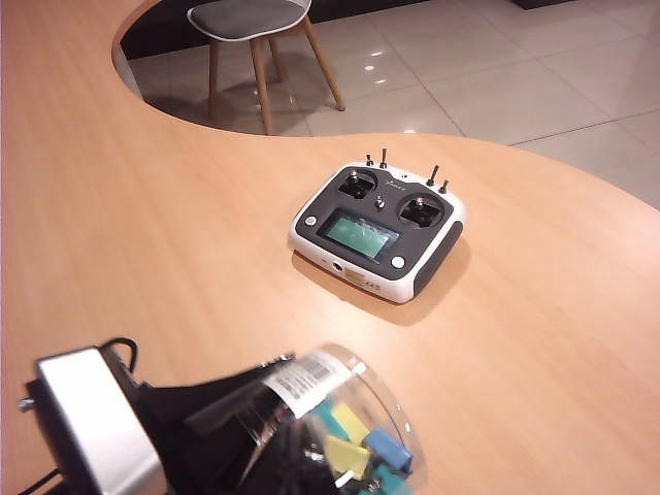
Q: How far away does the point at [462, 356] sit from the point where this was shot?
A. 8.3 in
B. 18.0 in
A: B. 18.0 in
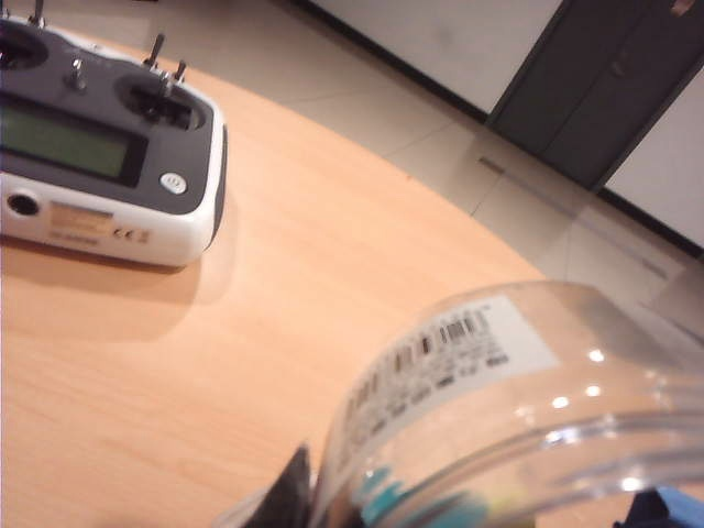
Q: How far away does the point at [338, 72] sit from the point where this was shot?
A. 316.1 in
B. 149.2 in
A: B. 149.2 in
